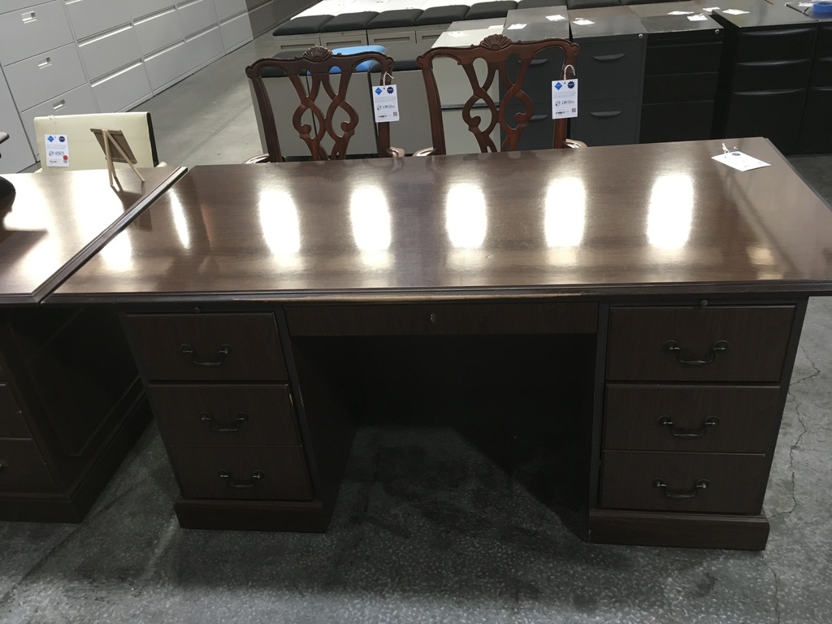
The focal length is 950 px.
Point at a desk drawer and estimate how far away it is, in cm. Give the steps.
Pixel: (441, 319)
Endpoints: (288, 322), (595, 317)
Apparent size = sqrt((595 - 288)**2 + (322 - 317)**2) = 307 px
True size ~ 71.2 cm
Depth = focal length * true size / apparent size = 950 * 71.2 / 307 = 220.3 cm
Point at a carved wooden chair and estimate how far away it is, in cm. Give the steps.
Pixel: (509, 84)
Endpoints: (427, 105), (574, 75)
Apparent size = sqrt((574 - 427)**2 + (105 - 75)**2) = 150 px
True size ~ 48.5 cm
Depth = focal length * true size / apparent size = 950 * 48.5 / 150 = 307.2 cm
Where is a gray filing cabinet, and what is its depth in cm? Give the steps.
Pixel: (539, 70)
Endpoints: (535, 148), (540, 8)
Apparent size = sqrt((540 - 535)**2 + (148 - 8)**2) = 140 px
True size ~ 66.9 cm
Depth = focal length * true size / apparent size = 950 * 66.9 / 140 = 454.0 cm
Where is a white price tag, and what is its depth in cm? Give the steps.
Pixel: (739, 161)
Endpoints: (712, 157), (769, 166)
Apparent size = sqrt((769 - 712)**2 + (166 - 157)**2) = 58 px
True size ~ 16.3 cm
Depth = focal length * true size / apparent size = 950 * 16.3 / 58 = 267.0 cm
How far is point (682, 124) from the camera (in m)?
4.63
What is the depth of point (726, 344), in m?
2.17
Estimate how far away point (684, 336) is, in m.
2.18
